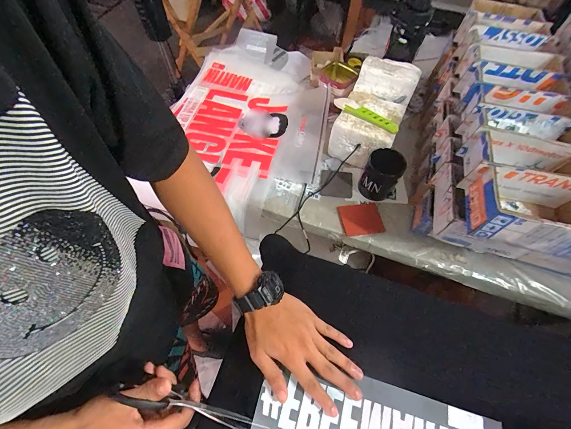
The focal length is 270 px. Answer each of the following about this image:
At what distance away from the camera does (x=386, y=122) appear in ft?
2.025

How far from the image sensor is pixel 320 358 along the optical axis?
1.168 feet

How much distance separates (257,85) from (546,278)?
0.878 m

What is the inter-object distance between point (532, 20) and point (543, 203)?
488 millimetres

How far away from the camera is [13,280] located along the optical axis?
0.678 ft

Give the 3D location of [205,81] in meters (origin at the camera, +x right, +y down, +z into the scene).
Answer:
(-0.253, -0.419, 0.864)

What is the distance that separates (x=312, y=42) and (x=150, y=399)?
112.81 inches

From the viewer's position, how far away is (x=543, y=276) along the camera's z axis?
575mm

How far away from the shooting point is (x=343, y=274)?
0.532m

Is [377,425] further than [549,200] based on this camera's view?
No

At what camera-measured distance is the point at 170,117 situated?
1.054ft

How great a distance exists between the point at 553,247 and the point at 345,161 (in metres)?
0.429

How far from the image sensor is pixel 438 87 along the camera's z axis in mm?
680

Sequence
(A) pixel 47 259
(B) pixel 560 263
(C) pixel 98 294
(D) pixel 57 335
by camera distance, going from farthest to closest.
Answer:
(B) pixel 560 263 → (C) pixel 98 294 → (D) pixel 57 335 → (A) pixel 47 259

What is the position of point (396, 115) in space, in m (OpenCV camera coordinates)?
(0.262, -0.234, 0.646)

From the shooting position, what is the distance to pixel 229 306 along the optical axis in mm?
1185

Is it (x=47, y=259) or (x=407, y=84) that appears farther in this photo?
(x=407, y=84)

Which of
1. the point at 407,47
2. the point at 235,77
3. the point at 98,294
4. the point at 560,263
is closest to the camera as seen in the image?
the point at 98,294

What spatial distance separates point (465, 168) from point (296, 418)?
1.577 ft

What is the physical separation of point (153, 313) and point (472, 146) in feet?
2.009

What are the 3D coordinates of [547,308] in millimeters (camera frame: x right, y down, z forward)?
(539, 193, 565)

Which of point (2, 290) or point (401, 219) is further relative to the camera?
point (401, 219)

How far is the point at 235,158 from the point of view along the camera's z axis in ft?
2.289
